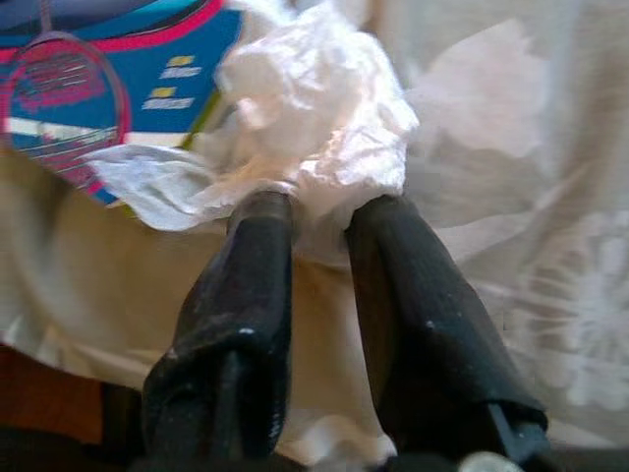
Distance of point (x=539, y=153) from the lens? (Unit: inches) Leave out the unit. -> 4.0
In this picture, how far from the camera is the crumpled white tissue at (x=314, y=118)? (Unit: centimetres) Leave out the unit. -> 9.6
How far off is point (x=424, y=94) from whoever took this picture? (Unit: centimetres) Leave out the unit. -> 10.1
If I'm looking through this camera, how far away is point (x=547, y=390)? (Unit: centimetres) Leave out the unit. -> 10.5
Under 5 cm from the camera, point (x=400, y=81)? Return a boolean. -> False
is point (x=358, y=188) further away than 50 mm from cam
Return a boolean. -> True
